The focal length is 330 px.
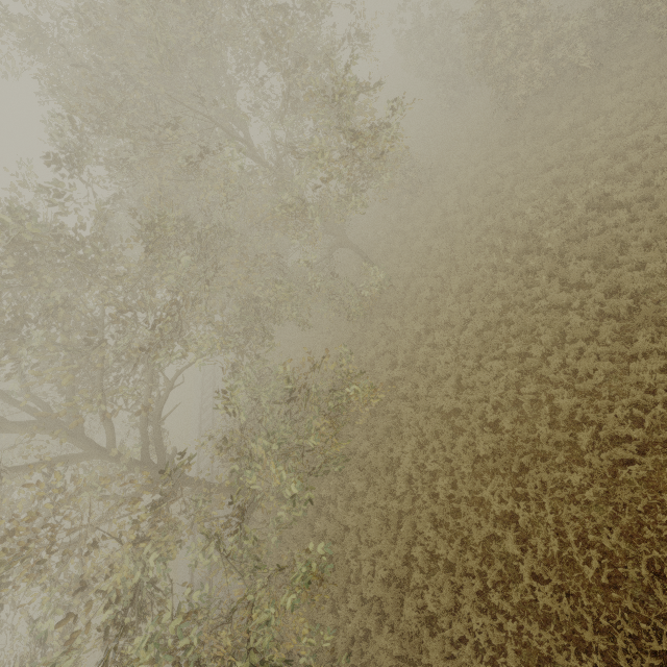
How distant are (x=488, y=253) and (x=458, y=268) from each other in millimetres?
1367

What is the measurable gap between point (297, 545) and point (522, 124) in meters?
22.3

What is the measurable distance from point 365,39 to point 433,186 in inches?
345

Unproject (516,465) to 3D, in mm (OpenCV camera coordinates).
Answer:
(5347, 3854, 9750)

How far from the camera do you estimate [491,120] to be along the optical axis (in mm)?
18750

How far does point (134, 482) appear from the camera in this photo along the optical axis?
7.20 m

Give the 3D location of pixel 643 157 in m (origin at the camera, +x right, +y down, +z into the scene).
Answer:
(11.11, -6.29, 11.95)

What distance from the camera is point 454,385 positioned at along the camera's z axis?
493 inches

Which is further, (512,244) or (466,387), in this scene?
(512,244)

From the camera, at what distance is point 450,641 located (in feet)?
28.0

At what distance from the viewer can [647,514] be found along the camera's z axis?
305 inches

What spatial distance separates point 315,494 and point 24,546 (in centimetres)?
1043

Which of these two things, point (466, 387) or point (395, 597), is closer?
point (395, 597)

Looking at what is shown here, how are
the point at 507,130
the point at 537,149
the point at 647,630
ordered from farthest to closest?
the point at 507,130, the point at 537,149, the point at 647,630

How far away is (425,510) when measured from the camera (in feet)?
35.8

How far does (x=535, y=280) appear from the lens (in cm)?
1209

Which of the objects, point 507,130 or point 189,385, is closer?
point 507,130

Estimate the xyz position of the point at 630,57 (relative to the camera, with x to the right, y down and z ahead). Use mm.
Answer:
(12537, -11656, 14102)

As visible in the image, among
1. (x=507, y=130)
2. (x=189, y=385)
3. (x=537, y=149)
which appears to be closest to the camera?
(x=537, y=149)

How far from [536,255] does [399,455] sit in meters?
8.95

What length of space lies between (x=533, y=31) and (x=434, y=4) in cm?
914

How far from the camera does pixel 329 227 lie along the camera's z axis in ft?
57.8

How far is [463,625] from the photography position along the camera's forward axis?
8781 millimetres
